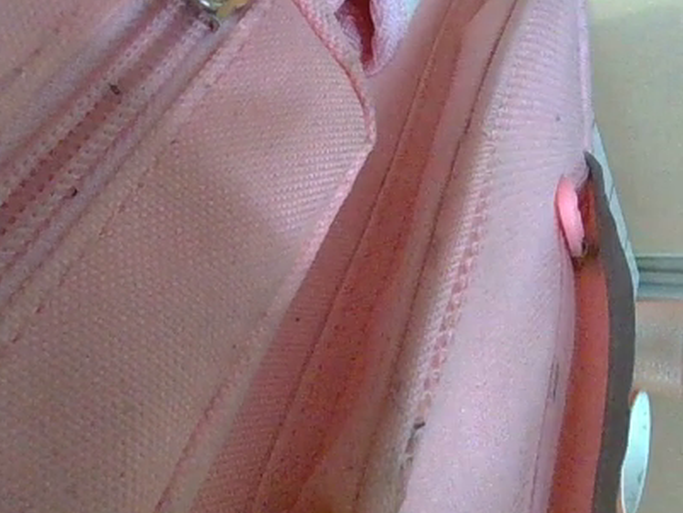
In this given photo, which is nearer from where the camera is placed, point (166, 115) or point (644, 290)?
point (166, 115)

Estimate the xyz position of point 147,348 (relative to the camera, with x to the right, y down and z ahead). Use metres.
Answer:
(-0.023, 0.011, 0.079)

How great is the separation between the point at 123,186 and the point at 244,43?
28mm

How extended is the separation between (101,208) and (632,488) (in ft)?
2.205

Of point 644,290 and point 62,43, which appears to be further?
point 644,290

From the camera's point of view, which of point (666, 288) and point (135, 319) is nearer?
point (135, 319)

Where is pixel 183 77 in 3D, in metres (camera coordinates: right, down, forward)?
(-0.020, -0.022, 0.085)

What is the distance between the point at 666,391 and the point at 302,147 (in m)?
0.529

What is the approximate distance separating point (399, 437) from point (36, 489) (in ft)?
0.144

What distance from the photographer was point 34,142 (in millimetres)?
73

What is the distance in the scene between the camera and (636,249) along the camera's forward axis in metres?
0.867

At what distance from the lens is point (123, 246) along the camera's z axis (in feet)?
0.253

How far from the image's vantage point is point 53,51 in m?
0.077

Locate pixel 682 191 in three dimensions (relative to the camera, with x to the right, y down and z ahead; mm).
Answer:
(375, -71, 751)

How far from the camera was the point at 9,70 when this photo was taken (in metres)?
0.074

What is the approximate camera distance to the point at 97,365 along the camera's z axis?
0.075 metres

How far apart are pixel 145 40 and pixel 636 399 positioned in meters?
0.644

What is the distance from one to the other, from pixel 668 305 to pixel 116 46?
1.796 feet

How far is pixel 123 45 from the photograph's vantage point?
0.082 m

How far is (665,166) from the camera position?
0.723 meters

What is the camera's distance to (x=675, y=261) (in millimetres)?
861
